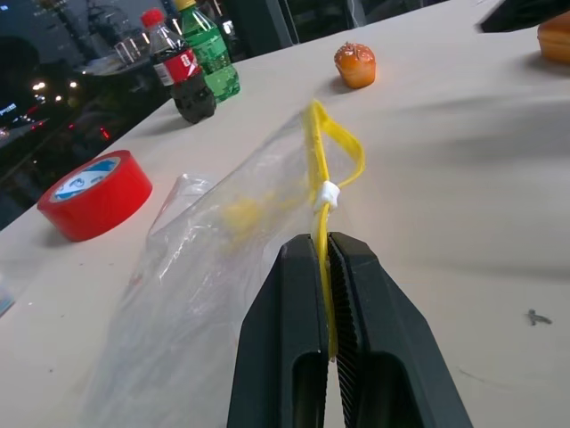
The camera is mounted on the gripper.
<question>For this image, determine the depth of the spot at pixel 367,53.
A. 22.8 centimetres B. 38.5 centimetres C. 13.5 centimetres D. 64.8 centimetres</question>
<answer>B</answer>
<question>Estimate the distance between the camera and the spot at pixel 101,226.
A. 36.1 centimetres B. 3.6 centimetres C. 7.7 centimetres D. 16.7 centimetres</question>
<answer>A</answer>
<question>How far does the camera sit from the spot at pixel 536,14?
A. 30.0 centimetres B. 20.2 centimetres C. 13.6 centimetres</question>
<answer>B</answer>
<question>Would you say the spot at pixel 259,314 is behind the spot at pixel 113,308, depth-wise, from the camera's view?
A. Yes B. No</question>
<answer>B</answer>
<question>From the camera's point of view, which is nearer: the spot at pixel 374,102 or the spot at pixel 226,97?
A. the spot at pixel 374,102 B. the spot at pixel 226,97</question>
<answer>A</answer>
